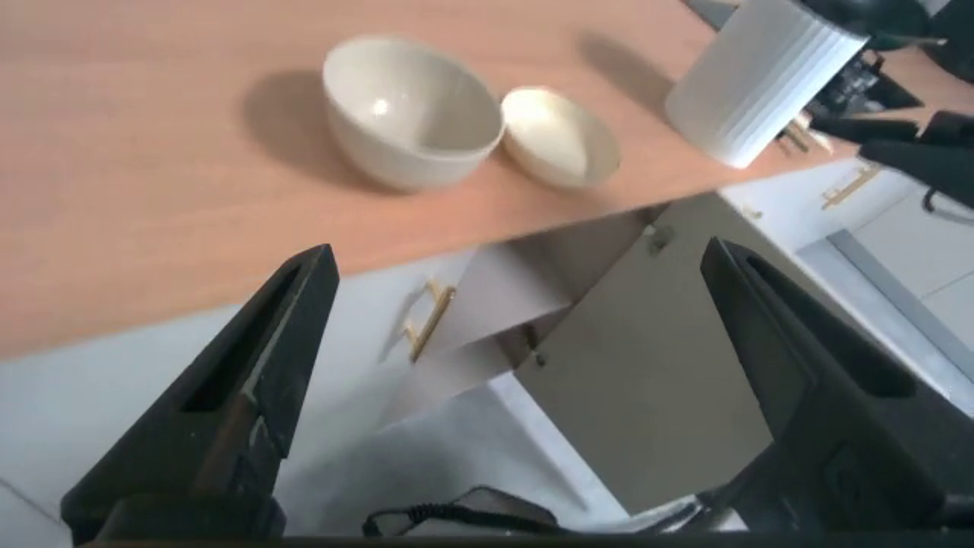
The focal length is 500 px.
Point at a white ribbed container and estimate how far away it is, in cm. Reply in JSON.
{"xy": [755, 84], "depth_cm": 58.8}
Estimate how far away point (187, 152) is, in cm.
32.9
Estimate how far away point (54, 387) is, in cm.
26.0
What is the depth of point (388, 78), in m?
0.413
